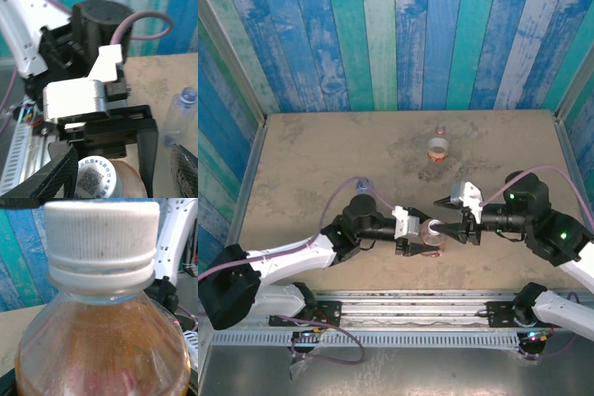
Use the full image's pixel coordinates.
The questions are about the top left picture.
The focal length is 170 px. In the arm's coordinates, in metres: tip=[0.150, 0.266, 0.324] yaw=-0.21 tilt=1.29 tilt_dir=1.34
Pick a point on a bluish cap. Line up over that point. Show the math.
Bluish cap: at (188, 94)
Where the gripper would land: (119, 186)
Error right in the picture ≈ 0.137 m
Error up in the picture ≈ 0.204 m
Picture right, in the arm's axes = (cos(yaw), sin(yaw)) = (cos(-0.21), sin(-0.21)) = (0.978, -0.208)
Picture up, in the arm's axes = (-sin(yaw), cos(yaw)) = (0.208, 0.978)
Move = error right · picture right + error up · picture up = 0.137 · (0.978, -0.208) + 0.204 · (0.208, 0.978) = (0.176, 0.171) m
New position = tip + move = (0.150, 0.266) + (0.176, 0.171) = (0.326, 0.437) m
Length of the move = √(0.176² + 0.171²) = 0.245 m
Lined up before moving (within 0.02 m)? 0.245 ≥ 0.02, so no
